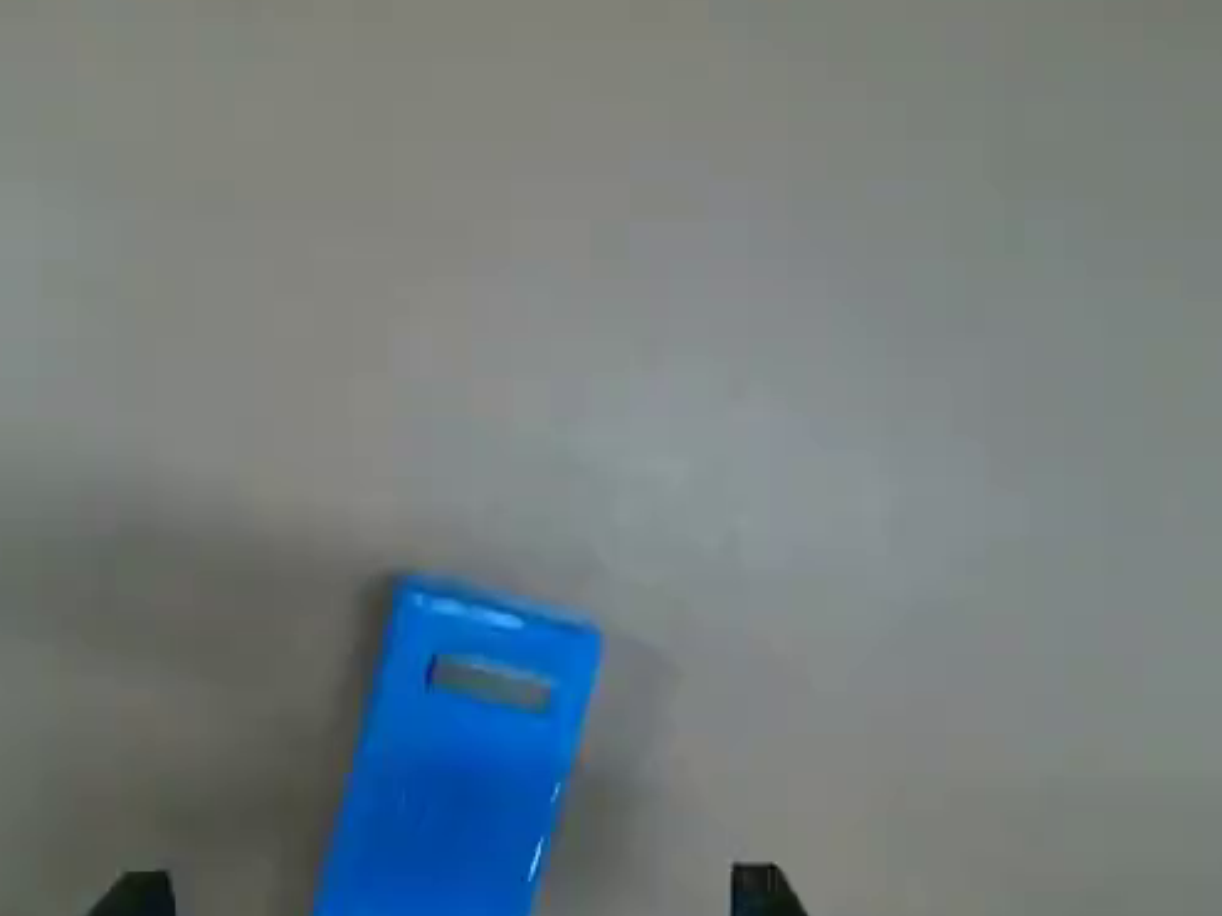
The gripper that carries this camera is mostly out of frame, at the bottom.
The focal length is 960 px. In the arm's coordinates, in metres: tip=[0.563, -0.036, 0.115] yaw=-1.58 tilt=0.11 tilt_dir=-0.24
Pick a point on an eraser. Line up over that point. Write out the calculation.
Eraser: pixel (455, 808)
Going straight down, the gripper lands at: (472, 764)
Offset right in the picture: about -0.004 m
Offset up in the picture: about -0.010 m
Picture right, in the arm's axes = (cos(yaw), sin(yaw)) = (cos(-1.58), sin(-1.58)) = (-0.009, -1.000)
Picture up, in the arm's axes = (-sin(yaw), cos(yaw)) = (1.000, -0.009)
Move = offset right * picture right + offset up * picture up = -0.004 * (-0.009, -1.000) + (-0.010) * (1.000, -0.009) = (-0.010, 0.004) m
New position = tip + move = (0.563, -0.036) + (-0.010, 0.004) = (0.553, -0.032) m
Distance to move = sqrt((-0.010)^2 + 0.004^2) = 0.011 m
Already lined up (within 0.02 m)? 0.011 < 0.02, so yes
